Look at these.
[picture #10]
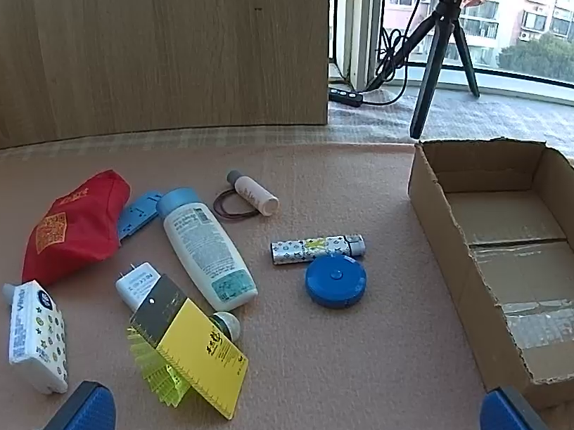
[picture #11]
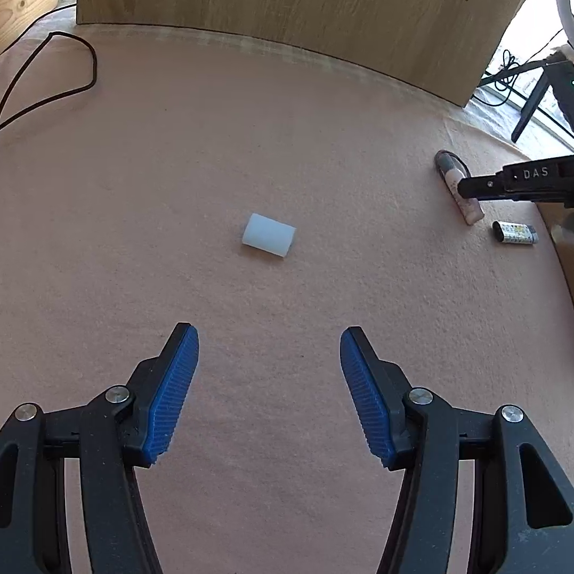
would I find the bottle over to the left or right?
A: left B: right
B

